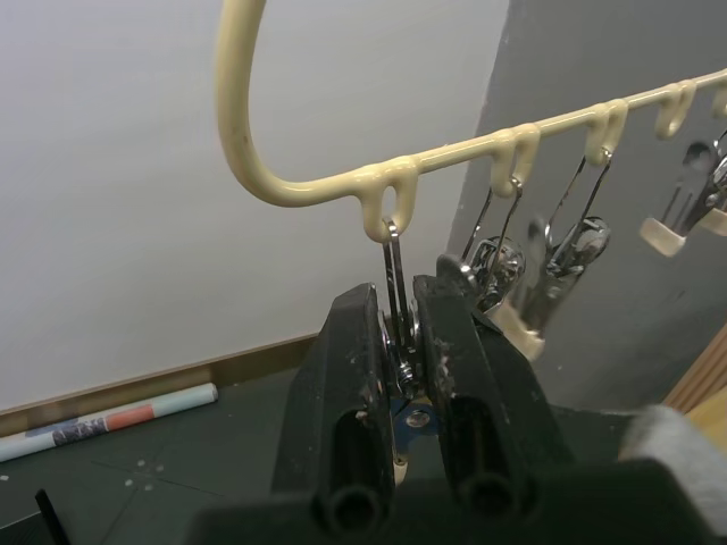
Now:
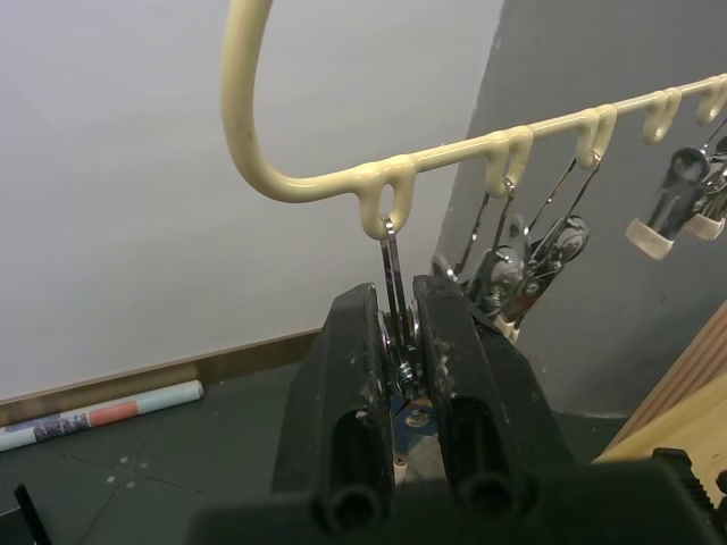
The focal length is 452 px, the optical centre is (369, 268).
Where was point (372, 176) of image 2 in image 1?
moved
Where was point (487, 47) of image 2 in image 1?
[496, 43]
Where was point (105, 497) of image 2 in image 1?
[123, 501]
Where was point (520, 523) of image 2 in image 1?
on the gripper
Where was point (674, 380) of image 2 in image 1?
[694, 379]
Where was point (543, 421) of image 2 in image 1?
on the gripper
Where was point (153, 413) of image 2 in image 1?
[169, 417]
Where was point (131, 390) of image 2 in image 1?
[146, 393]
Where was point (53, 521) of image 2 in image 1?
[74, 524]
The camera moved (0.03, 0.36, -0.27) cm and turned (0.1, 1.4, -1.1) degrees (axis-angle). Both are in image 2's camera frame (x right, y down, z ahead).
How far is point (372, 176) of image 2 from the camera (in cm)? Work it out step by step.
Same point in image 1: it moved, so can't triangulate
Depth ≈ 10.1 cm
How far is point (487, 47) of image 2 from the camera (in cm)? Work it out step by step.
Same point in image 1: (496, 43)
Lens distortion: small
Without the rotation = (496, 43) rotated by (-0.1, -1.4, 1.1) degrees = (488, 48)
Shift in x = 488 - 487 = 1 px, too small to triangulate
Depth ≈ 90.1 cm
